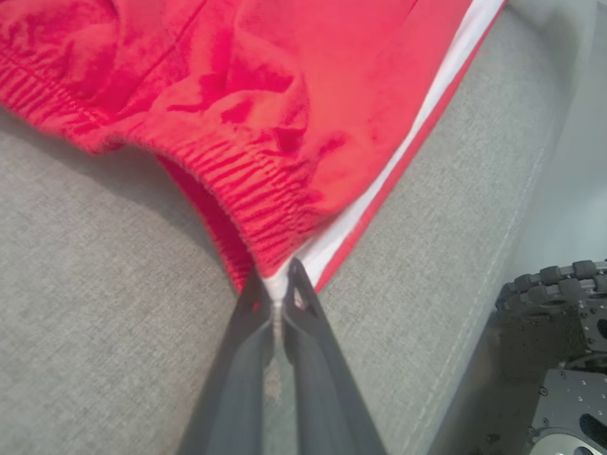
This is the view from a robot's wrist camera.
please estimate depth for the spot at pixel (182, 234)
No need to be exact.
~0.11 meters
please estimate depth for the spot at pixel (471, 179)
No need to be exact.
~0.17 meters
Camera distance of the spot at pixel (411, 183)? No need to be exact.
~0.15 meters
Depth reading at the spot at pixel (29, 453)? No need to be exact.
~0.08 meters
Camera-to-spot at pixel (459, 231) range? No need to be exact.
~0.15 meters
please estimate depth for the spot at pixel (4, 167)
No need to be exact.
~0.11 meters
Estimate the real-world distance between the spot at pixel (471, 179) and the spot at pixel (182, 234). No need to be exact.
~0.14 meters
